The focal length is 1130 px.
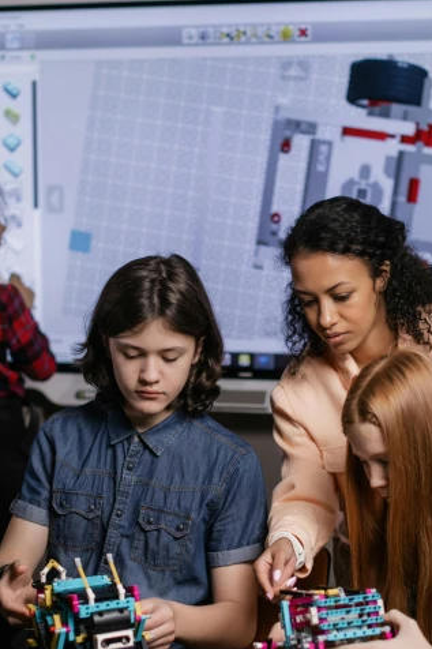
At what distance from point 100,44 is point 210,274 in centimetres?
76

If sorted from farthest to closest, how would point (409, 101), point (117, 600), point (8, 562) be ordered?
point (409, 101) > point (8, 562) > point (117, 600)

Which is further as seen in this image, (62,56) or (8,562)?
(62,56)

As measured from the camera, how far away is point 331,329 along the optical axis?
6.30 ft

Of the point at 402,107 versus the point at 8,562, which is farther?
the point at 402,107

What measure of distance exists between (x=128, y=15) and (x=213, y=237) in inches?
27.3

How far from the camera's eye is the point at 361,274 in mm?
1969

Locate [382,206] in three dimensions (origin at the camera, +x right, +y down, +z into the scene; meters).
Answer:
(0.47, -0.34, 3.23)

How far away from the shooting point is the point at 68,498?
1.89 m

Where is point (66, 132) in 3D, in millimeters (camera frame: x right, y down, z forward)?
(-451, -575, 3475)

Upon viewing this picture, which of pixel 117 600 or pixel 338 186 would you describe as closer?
pixel 117 600

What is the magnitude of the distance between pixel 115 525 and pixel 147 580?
10cm

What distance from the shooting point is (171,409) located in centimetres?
193

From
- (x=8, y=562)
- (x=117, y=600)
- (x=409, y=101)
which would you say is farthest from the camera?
(x=409, y=101)

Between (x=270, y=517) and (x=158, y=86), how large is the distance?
181 cm

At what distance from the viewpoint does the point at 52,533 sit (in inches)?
74.8

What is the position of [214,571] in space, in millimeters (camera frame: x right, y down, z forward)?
(-3, 404, 1834)

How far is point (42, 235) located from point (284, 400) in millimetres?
1595

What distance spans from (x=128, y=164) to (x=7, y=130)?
0.40 metres

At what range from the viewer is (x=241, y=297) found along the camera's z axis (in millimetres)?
3346

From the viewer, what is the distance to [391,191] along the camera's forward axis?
321cm

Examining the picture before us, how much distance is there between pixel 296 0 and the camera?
10.6 ft

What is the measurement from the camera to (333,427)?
2075 millimetres
